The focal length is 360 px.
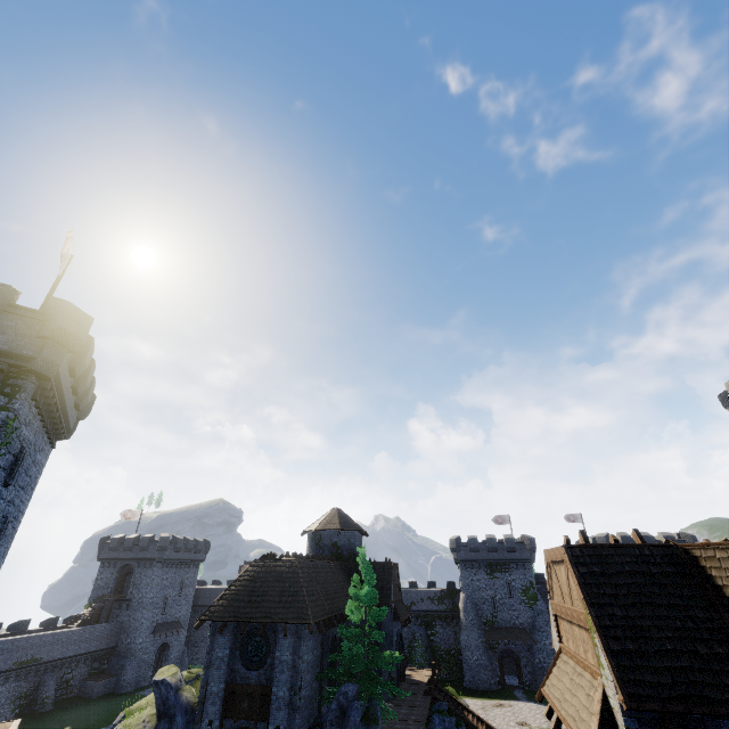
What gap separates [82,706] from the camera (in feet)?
128

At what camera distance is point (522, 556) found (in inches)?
2005

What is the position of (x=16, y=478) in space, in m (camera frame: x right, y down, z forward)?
(-15.75, 5.18, 16.50)

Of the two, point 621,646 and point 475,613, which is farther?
point 475,613

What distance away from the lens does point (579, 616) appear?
33.5ft

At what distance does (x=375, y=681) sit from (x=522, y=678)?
123 ft

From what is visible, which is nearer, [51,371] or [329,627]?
[51,371]

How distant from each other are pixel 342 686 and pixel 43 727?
36.9 meters

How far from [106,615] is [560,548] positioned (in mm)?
60134

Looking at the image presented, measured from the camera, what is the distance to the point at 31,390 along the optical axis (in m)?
14.9

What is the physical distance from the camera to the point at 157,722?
19.8m

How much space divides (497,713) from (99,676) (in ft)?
152

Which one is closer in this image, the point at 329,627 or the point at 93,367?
the point at 93,367

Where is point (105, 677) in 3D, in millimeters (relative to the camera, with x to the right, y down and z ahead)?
(-31348, 37824, 44094)

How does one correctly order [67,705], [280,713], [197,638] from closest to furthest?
[280,713], [67,705], [197,638]

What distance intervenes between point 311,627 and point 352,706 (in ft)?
13.3

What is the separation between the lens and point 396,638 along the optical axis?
3062cm

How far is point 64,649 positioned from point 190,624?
21762 mm

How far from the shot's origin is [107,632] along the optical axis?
4612 centimetres

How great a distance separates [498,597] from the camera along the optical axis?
49.7 meters

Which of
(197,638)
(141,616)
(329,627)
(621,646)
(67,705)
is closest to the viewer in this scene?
(621,646)

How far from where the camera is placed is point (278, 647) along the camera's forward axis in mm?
20234

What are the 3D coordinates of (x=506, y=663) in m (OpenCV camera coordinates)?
(20.34, 42.89, 52.28)
